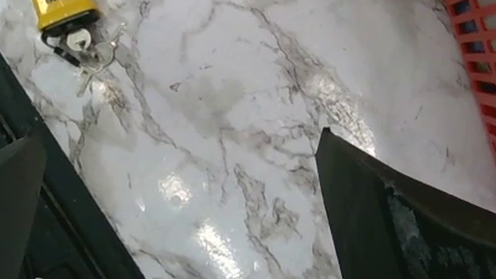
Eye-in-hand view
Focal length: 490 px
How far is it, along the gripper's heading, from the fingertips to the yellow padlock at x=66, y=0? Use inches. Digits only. 8
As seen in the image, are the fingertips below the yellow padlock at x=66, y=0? Yes.
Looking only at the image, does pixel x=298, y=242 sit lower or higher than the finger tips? Lower.
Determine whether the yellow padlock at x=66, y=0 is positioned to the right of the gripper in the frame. No.
